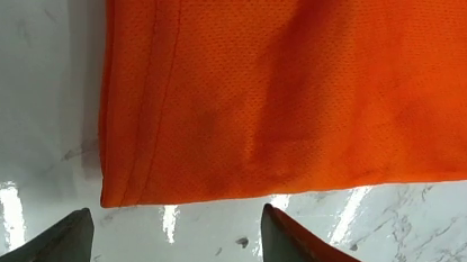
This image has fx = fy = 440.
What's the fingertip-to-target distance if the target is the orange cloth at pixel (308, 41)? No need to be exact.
7cm.

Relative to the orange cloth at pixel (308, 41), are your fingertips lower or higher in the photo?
Lower.

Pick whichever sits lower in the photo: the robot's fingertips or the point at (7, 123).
The robot's fingertips.

